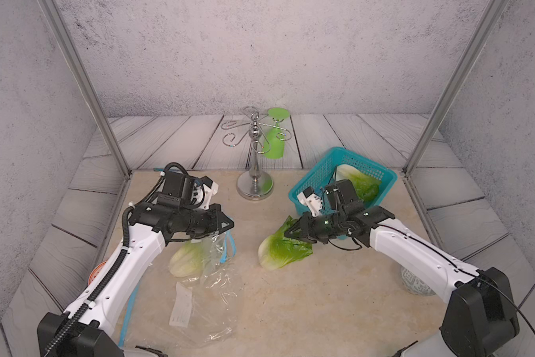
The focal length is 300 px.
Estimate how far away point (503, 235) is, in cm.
81.6
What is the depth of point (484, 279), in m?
0.45
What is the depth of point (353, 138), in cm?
116.8
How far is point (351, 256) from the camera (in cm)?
98.5
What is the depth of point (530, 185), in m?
0.73
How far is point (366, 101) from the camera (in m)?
1.04
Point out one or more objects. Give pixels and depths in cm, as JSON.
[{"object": "silver metal cup stand", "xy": [257, 136], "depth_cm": 97.6}, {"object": "green plastic cup", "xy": [274, 142], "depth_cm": 108.3}]
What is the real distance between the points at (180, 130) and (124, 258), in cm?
73.7
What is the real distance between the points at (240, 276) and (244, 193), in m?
0.34
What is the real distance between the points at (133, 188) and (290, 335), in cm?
80.8
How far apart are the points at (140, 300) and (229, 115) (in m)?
0.68
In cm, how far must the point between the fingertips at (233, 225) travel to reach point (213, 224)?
10.4
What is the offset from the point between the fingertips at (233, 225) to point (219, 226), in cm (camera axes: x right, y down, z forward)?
-2.5, -0.8, -10.7
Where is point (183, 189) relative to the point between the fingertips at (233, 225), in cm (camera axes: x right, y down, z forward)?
-9.4, -9.1, -15.1
